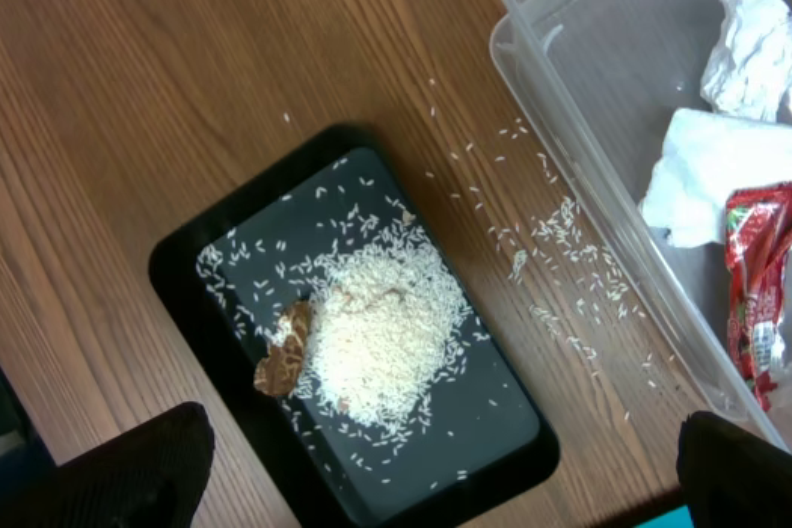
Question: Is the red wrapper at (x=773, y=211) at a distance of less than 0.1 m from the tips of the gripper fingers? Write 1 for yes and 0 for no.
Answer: 0

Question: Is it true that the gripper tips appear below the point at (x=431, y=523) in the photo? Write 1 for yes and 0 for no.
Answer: 0

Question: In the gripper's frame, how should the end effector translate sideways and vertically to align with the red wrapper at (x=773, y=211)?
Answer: right: 0.198 m, down: 0.033 m

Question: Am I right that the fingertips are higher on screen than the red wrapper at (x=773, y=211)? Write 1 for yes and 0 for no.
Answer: 0

